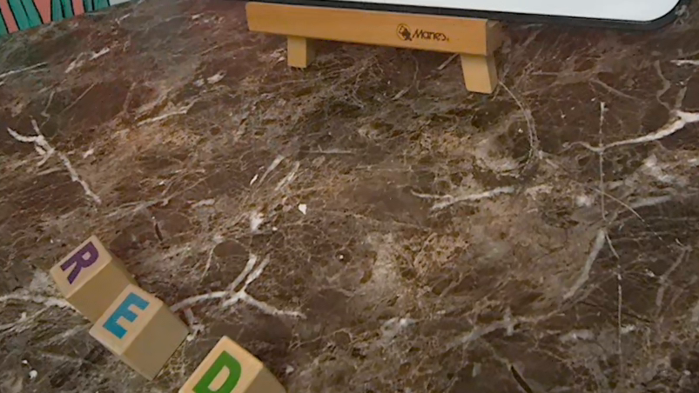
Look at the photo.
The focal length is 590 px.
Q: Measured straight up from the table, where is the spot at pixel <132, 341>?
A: about 2.8 cm
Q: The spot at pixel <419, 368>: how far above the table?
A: about 0.0 cm
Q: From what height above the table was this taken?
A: about 26.5 cm
